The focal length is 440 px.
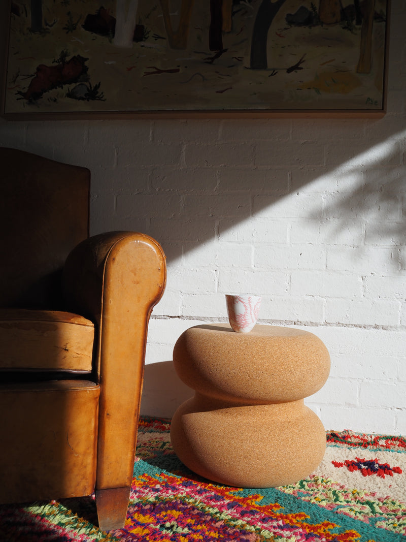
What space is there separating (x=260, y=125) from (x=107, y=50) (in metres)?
0.76

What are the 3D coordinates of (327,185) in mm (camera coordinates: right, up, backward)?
(528, 363, -1877)

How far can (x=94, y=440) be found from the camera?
1.08 m

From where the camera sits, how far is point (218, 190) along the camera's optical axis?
1.93 m

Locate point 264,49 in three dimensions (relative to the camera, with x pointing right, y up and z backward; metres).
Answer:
(0.26, 0.94, -1.88)

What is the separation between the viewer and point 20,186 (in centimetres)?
169

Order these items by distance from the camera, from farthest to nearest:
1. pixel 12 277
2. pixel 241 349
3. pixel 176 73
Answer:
pixel 176 73
pixel 12 277
pixel 241 349

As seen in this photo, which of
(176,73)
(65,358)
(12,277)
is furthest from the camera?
(176,73)

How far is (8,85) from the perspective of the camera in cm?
203

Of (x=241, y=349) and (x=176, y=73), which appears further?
(x=176, y=73)

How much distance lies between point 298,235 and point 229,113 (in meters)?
0.60

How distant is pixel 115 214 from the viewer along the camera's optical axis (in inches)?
79.0

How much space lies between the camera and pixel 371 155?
1.85 metres

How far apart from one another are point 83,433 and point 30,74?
1679mm

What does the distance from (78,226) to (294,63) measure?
1.13 meters

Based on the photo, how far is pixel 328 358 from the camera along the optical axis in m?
1.40

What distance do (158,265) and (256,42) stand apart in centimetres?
128

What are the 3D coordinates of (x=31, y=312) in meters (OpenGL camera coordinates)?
(-0.45, -0.11, -1.15)

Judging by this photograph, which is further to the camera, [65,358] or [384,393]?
[384,393]

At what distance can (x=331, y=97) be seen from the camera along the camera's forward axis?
6.03 ft

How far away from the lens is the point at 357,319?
185 centimetres

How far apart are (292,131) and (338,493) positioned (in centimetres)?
139

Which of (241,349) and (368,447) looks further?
(368,447)
